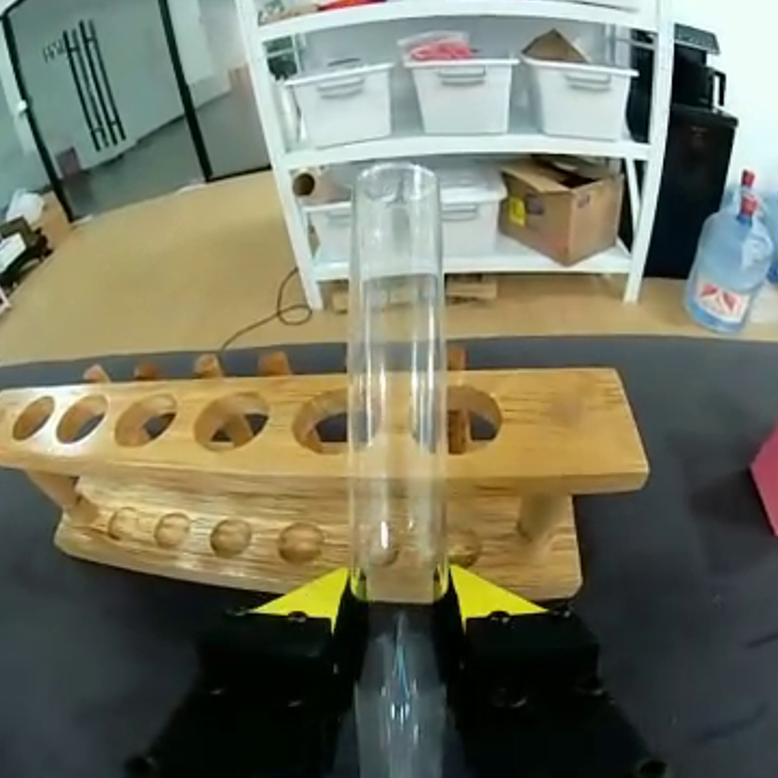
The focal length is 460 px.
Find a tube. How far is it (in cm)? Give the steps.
Location: (397, 447)
Endpoints: (352, 530), (443, 530)
Apparent size = 443 − 352 = 91 px
True size ≈ 1.9 cm
Depth = focal length × true size ÷ apparent size = 460 × 1.9 ÷ 91 = 9.6 cm
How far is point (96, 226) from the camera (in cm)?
273.4
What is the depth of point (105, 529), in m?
0.170
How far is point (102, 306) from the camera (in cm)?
186.6
